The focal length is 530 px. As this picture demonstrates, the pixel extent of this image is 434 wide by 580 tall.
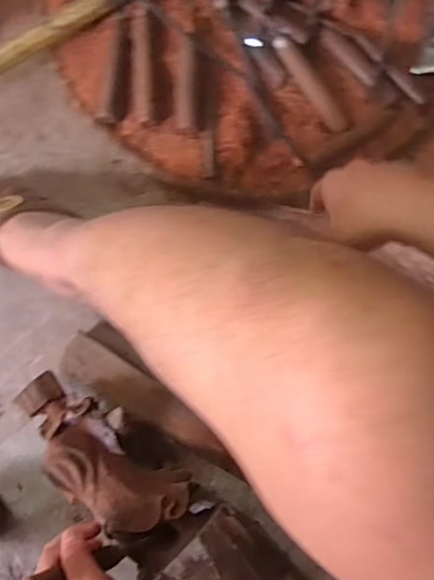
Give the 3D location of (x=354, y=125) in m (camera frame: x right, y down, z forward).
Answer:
(0.154, -0.180, 0.610)

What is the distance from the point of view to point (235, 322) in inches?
8.73

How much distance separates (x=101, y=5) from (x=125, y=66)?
6.2 centimetres

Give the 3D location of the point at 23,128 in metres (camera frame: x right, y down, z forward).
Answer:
(-0.228, -0.187, 0.653)

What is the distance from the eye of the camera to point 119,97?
0.628m

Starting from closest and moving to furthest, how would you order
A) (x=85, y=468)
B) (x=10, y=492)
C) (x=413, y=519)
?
(x=413, y=519), (x=85, y=468), (x=10, y=492)

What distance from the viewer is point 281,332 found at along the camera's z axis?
20.3 cm

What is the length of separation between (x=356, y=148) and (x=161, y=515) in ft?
1.465

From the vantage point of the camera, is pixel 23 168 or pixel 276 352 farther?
pixel 23 168

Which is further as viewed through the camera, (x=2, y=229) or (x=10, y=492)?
(x=10, y=492)

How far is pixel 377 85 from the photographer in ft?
1.973

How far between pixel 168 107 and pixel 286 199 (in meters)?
0.168

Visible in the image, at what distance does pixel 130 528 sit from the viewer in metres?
0.519

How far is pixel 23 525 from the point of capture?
606 mm

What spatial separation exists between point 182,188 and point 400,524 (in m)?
0.505

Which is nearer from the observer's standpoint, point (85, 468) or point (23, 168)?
point (85, 468)

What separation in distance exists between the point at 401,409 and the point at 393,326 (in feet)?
0.097

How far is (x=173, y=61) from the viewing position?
2.045ft

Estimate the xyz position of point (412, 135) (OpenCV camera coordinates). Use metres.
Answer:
(0.218, -0.171, 0.611)

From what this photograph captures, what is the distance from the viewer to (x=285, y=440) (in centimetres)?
19.9

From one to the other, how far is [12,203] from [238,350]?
45.0 cm

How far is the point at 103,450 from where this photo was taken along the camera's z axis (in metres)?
0.543

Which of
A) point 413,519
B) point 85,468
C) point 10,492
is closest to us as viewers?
point 413,519
